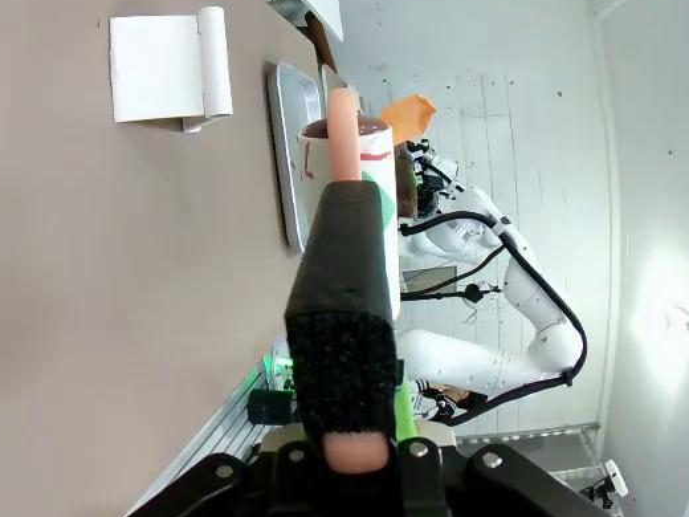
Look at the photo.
What depth would a depth sensor at the camera report for the surface at column 158, row 235? Answer: 18.0 inches
What depth would a depth sensor at the camera report for the surface at column 396, row 68? Answer: 143.3 inches
What depth would a depth sensor at the camera report for the surface at column 573, row 15? Answer: 128.2 inches
What depth would a depth sensor at the camera report for the surface at column 82, row 243? Answer: 13.5 inches
What depth would a depth sensor at the camera report for the surface at column 202, row 94? Answer: 16.5 inches
What depth would a depth sensor at the camera report for the surface at column 37, row 314? Answer: 11.4 inches
So how far away from us is the surface at column 480, row 4 in this picture? Answer: 133.3 inches
